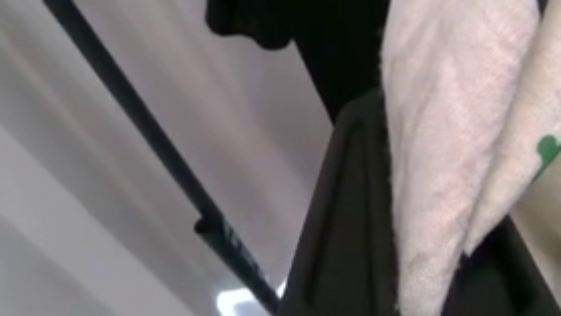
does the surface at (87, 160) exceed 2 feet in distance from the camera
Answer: Yep
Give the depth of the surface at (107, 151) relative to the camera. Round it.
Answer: Roughly 4 feet
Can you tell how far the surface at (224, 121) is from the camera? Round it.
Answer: Roughly 4 feet
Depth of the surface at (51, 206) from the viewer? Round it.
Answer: Roughly 4 feet
